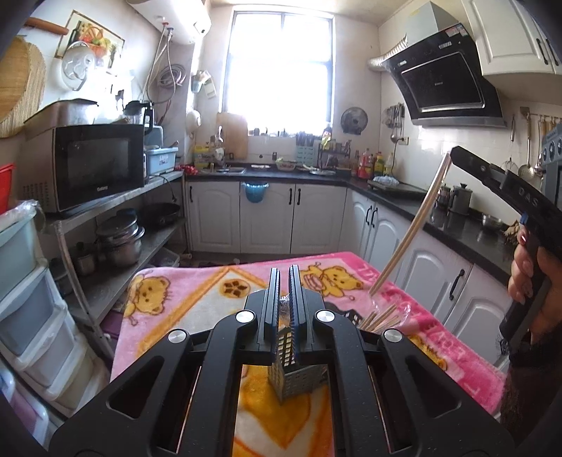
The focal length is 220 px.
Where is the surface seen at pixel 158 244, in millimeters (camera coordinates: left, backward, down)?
(701, -1098, 115)

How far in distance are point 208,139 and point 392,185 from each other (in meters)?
1.671

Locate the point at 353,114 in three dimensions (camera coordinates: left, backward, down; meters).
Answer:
(-0.736, -1.912, -1.114)

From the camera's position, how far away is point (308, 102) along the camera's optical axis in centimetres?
199.3

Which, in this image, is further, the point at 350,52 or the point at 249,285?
the point at 350,52

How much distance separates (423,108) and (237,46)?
1.939 m

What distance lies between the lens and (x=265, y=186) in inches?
58.86

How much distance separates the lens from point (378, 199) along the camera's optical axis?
1159mm

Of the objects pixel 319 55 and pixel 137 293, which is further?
pixel 319 55

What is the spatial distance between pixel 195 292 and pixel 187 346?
55.7 cm

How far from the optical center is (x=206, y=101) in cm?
178.6

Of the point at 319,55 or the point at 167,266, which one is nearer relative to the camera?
the point at 167,266

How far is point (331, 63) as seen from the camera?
184.3 cm

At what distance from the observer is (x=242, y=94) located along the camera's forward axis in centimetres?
191.5

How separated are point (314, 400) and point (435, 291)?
689mm

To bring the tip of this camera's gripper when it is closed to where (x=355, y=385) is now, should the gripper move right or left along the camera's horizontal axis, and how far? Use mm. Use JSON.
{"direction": "right", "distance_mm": 21}

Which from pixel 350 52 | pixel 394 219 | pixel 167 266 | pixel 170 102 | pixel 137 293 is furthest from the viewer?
pixel 350 52

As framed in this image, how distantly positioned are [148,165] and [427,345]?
1.437 meters

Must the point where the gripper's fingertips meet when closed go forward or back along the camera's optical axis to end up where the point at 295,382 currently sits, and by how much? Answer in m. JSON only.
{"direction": "forward", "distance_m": 0.136}

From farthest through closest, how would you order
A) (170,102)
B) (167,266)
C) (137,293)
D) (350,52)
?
(350,52), (170,102), (167,266), (137,293)

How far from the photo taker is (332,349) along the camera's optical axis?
6.5 centimetres

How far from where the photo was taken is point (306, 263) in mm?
761

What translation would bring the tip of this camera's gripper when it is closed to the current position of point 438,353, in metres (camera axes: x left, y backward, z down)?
(-0.380, -0.215, 0.275)

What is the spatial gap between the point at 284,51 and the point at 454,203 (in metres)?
2.161

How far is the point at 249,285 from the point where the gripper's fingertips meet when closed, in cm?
51.3

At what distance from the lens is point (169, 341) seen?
2.43 inches

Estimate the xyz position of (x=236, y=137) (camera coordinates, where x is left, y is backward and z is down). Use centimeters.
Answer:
(42.1, -193.1, -82.9)
